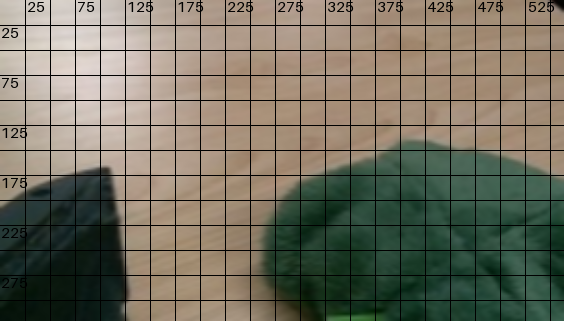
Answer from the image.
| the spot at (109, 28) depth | 34.1 centimeters |
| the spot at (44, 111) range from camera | 28.5 centimeters |
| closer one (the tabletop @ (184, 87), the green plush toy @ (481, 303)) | the green plush toy |
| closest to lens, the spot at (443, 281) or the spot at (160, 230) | the spot at (443, 281) |
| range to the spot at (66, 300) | 7.7 centimeters |
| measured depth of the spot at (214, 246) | 24.6 centimeters |
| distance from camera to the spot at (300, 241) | 21.3 centimeters |
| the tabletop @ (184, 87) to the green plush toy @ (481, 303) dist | 19.8 centimeters |
